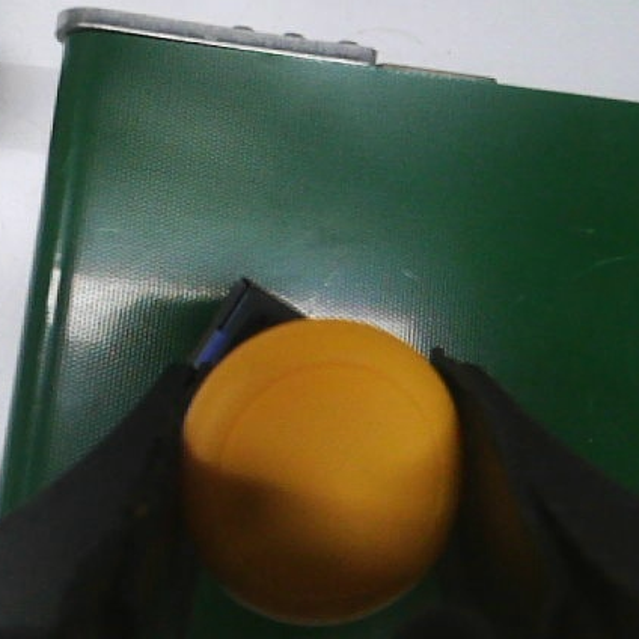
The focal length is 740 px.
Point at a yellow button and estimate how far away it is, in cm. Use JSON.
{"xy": [320, 484], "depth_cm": 10.0}
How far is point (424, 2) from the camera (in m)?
0.272
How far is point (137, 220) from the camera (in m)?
0.178
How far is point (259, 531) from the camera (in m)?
0.099
